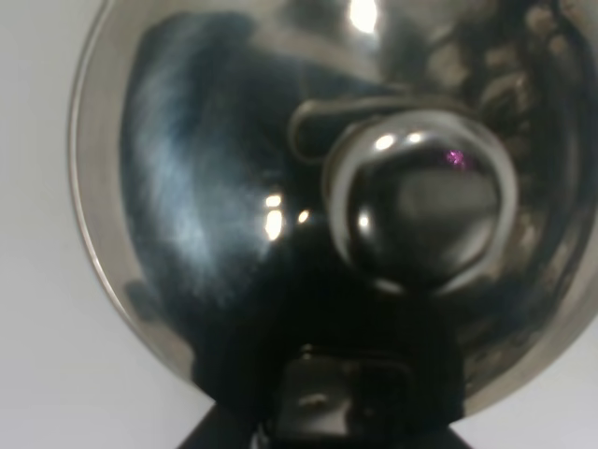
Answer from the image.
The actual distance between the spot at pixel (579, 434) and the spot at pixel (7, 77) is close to two hundred ninety millimetres.
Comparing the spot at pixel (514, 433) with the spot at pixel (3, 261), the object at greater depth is the spot at pixel (3, 261).
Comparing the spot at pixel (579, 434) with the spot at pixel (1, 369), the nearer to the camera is the spot at pixel (579, 434).
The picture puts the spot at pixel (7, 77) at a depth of two hundred sixty-eight millimetres.
